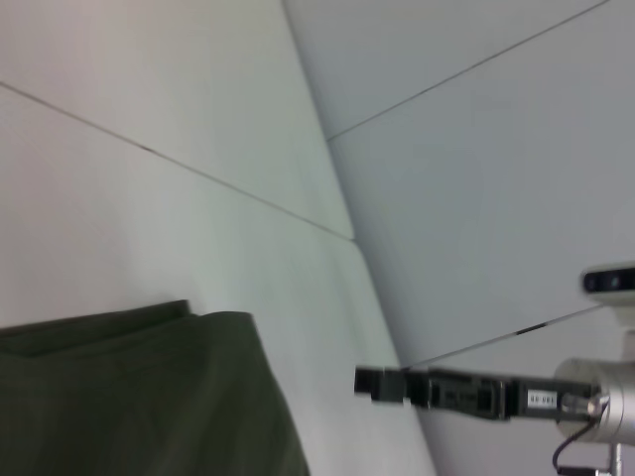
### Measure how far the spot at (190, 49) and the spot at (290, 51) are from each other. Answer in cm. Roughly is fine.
Roughly 37 cm.

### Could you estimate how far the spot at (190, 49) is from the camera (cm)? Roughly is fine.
Roughly 65 cm.

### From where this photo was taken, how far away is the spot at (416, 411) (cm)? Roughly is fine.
Roughly 84 cm.

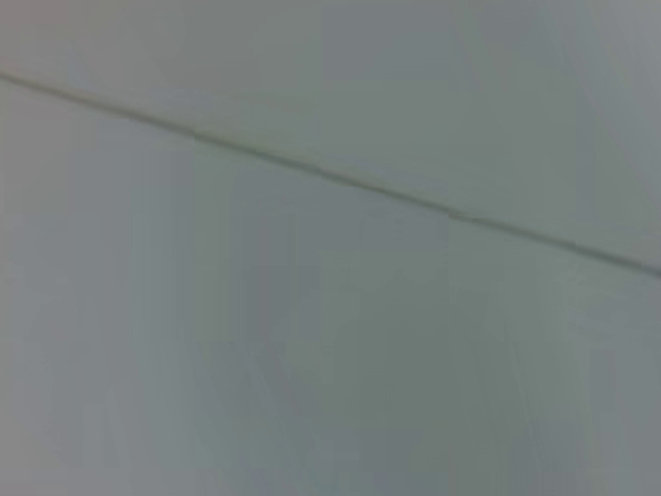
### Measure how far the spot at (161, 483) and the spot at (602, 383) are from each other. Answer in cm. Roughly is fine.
Roughly 14 cm.

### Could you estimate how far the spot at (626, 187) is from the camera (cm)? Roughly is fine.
Roughly 40 cm.

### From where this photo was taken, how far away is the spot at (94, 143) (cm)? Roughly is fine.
Roughly 29 cm.

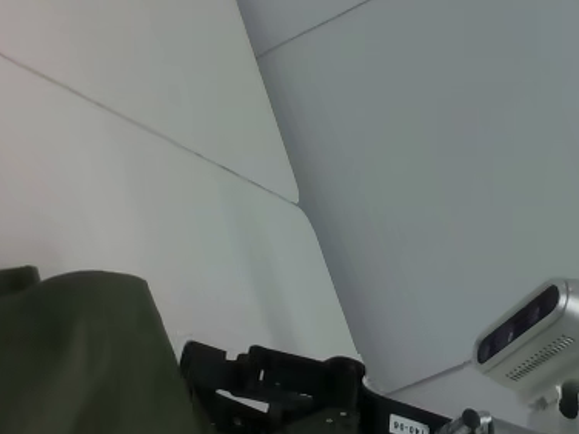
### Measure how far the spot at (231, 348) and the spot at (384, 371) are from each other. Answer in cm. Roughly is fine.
Roughly 30 cm.

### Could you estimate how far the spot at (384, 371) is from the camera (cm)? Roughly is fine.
Roughly 90 cm.

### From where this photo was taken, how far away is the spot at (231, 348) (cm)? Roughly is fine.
Roughly 64 cm.

